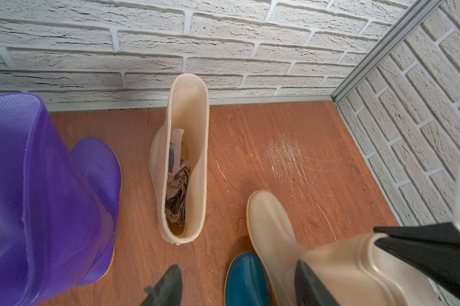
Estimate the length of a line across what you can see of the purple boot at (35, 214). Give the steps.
Real size ≈ 15.2 cm
Edges: (35, 96), (35, 304)
Apparent size = 304 - 96 = 208 px
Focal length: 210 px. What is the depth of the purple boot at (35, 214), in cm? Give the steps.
Depth = focal length · real size / apparent size = 210 · 15.2 / 208 = 15.3 cm
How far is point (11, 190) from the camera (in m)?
0.164
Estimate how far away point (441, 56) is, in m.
0.521
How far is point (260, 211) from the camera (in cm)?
43.9
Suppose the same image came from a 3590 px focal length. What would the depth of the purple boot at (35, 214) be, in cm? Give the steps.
Depth = focal length · real size / apparent size = 3590 · 15.2 / 208 = 262.3 cm
